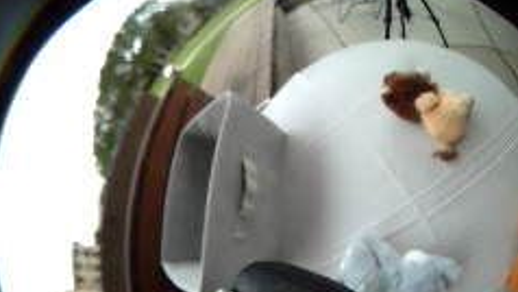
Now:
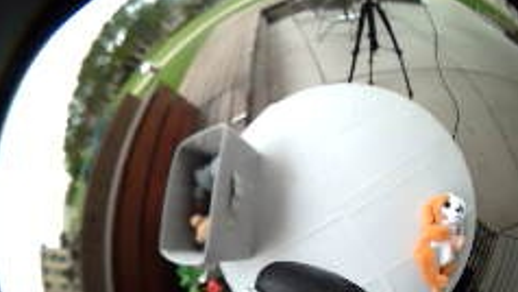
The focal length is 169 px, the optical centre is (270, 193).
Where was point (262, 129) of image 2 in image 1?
[285, 105]
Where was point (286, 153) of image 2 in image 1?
[321, 129]
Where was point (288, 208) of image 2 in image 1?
[328, 209]
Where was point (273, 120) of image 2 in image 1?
[299, 90]
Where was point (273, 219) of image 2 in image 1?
[305, 226]
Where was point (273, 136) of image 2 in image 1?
[301, 108]
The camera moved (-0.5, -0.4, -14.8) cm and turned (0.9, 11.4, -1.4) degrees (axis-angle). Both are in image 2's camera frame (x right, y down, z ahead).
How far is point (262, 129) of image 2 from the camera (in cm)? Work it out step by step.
Match in image 1: (285, 105)
Lens distortion: too large to triangulate
Depth by eye ≈ 53.6 cm
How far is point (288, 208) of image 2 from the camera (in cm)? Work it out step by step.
Match in image 1: (328, 209)
Lens distortion: small
Without the rotation = (328, 209) rotated by (-0.9, -11.4, 1.4) degrees = (292, 212)
Shift in x = 292 - 288 = 4 px, too small to triangulate
Depth by eye ≈ 43.4 cm
